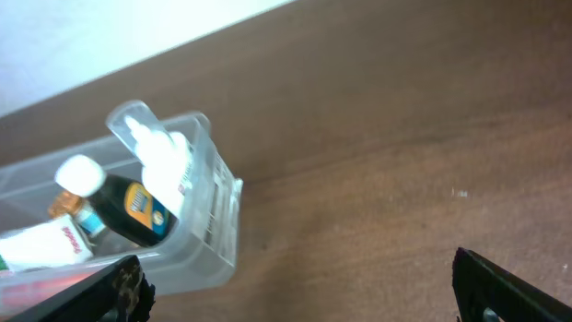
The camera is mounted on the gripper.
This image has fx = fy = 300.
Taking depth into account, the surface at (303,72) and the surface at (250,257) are 26.6 centimeters apart.
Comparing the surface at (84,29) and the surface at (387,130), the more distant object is the surface at (84,29).
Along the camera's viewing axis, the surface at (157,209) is 29.9 centimeters out.
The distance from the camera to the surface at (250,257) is 27.5 centimeters.
